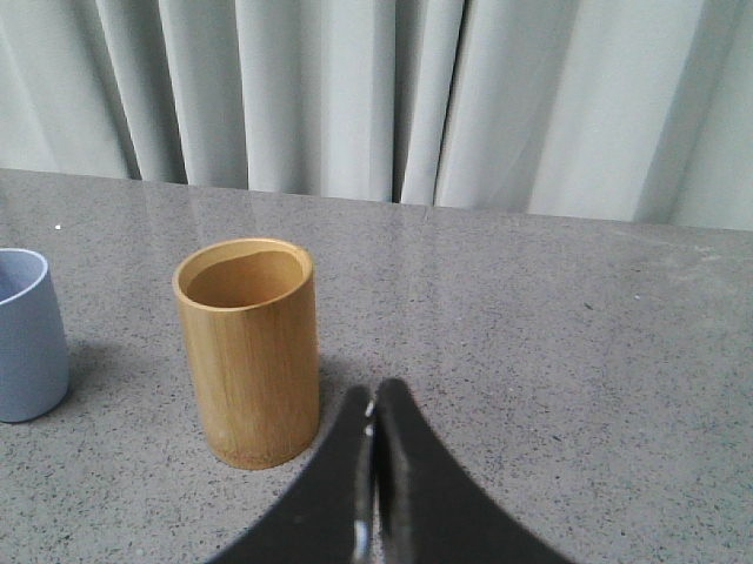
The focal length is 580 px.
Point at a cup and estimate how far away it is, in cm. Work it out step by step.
Position in the image: (244, 290)
Edges: (241, 238), (253, 467)
Size in pixels = sqrt((253 - 241)^2 + (467 - 238)^2) = 229 px
True size ≈ 14.6 cm
Distance from the camera = focal length * true size / size in pixels = 580 * 14.6 / 229 = 37.0 cm
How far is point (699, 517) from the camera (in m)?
0.351
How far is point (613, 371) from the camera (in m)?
0.462
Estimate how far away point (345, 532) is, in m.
0.066
